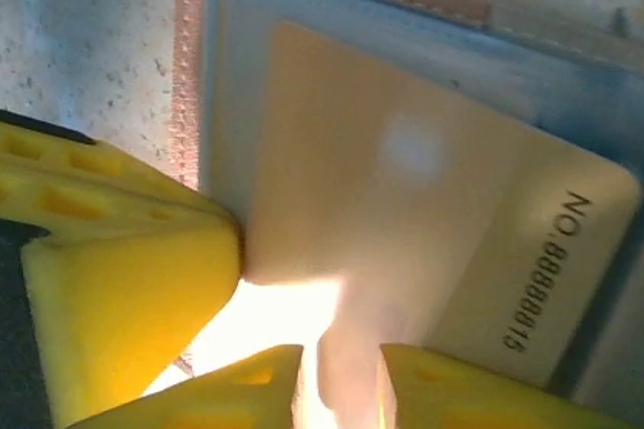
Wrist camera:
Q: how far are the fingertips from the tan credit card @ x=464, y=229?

The distance from the fingertips to the tan credit card @ x=464, y=229 is 3 centimeters.

